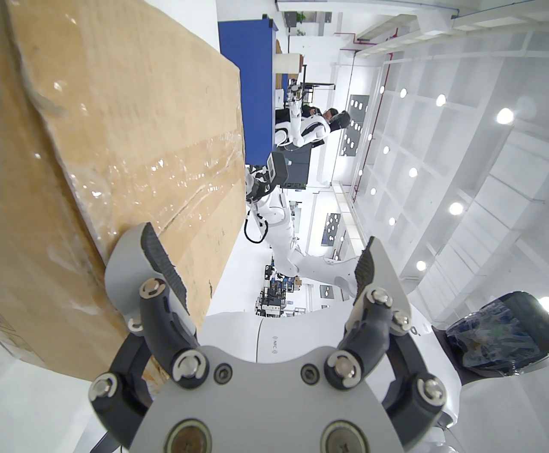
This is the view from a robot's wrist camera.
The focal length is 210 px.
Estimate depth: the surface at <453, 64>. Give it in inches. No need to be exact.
166 in
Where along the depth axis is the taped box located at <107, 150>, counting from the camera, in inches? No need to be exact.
3 in
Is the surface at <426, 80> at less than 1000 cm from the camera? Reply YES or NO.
YES
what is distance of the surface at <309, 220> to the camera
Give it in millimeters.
7827 mm
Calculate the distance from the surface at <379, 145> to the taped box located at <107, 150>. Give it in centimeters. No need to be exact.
815 cm
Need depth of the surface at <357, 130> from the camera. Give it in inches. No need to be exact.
288 in
